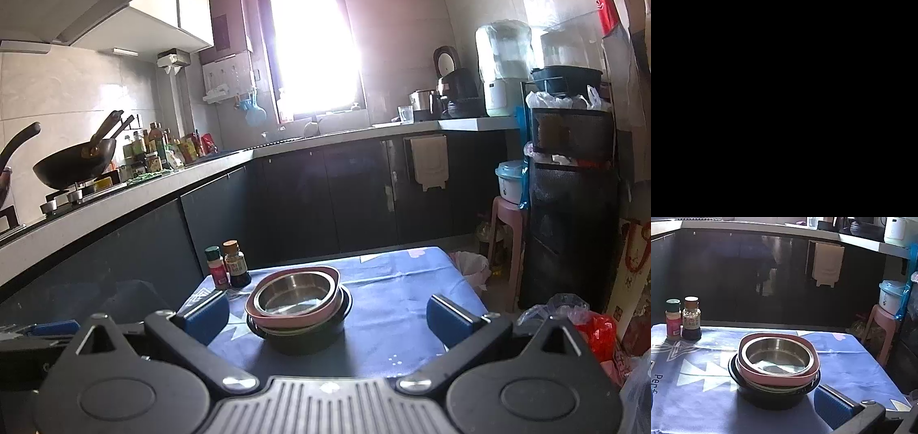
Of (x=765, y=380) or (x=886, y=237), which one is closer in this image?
(x=765, y=380)

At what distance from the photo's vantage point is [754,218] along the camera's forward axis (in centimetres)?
193.4

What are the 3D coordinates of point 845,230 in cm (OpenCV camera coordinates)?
(42.7, -62.6, 157.5)

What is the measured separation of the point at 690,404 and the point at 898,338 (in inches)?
42.55

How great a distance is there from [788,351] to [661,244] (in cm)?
86.7

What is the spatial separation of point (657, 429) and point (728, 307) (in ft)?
4.50

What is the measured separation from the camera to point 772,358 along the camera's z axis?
18.43 inches

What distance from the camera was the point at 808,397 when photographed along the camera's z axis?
18.13 inches

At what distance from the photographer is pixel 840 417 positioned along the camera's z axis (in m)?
0.12

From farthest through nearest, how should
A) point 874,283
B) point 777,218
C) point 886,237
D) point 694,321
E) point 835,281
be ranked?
1. point 777,218
2. point 874,283
3. point 835,281
4. point 886,237
5. point 694,321

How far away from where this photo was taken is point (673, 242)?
3.997ft

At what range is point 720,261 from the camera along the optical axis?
1.52 meters

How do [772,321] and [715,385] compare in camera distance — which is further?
[772,321]

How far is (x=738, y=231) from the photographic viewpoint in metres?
1.47

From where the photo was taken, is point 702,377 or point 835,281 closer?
point 702,377

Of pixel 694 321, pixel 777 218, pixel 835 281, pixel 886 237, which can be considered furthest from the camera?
pixel 777 218

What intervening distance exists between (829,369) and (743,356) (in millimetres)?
229

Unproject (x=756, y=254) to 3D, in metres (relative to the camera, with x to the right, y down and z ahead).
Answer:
(-0.168, -0.452, 1.547)

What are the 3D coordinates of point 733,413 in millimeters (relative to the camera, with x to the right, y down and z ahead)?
(-79, 144, 388)

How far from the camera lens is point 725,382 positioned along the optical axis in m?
0.46

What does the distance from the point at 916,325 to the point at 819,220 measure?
107.1cm

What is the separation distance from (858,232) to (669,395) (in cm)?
137.9

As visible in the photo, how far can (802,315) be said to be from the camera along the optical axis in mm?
1758
